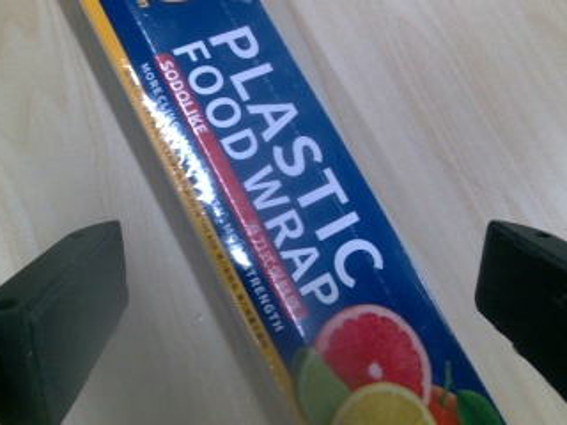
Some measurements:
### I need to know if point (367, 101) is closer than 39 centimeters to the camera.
yep

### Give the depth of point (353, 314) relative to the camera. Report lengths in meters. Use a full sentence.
Relative to the camera, point (353, 314) sits at a depth of 0.102 meters.

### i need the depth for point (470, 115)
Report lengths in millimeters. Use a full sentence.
Along the camera's viewing axis, point (470, 115) is 179 millimeters out.

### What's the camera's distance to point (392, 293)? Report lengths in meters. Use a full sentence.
Along the camera's viewing axis, point (392, 293) is 0.105 meters out.

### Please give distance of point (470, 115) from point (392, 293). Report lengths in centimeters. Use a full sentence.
The vector from point (470, 115) to point (392, 293) has a length of 11.3 centimeters.

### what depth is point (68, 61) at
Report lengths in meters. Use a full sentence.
Point (68, 61) appears at a camera distance of 0.162 meters.

